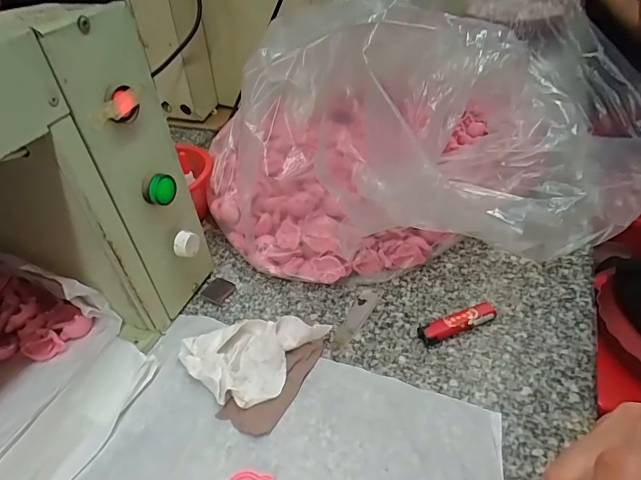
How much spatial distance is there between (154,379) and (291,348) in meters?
0.131

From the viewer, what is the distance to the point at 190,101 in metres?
0.794

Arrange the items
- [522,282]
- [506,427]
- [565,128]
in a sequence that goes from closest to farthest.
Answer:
[506,427] < [522,282] < [565,128]

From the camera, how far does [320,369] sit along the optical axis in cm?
40.8

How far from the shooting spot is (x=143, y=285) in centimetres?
41.5

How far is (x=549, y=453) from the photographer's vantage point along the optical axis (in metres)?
0.333

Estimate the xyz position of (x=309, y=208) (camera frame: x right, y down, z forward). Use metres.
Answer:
(-0.013, -0.035, 0.514)

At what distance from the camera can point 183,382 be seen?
410 mm

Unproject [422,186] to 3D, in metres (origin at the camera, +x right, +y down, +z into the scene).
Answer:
(0.086, -0.045, 0.383)

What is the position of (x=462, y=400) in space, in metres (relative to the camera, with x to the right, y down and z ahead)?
(0.117, 0.132, 0.371)

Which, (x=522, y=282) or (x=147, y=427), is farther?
(x=522, y=282)

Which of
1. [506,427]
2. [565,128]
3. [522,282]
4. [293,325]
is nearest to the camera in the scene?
[506,427]

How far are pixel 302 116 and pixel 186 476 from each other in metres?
0.321

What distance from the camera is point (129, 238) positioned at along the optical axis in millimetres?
389

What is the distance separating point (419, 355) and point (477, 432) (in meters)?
0.080

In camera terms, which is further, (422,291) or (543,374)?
(422,291)

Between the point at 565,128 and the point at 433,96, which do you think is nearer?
the point at 433,96

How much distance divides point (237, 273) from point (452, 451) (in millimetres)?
289

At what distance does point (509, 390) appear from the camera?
37.4 cm

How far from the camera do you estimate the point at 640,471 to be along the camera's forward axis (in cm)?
13.9

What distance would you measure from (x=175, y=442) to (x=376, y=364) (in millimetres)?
181

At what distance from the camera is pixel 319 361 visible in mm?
414

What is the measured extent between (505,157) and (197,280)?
36.1cm
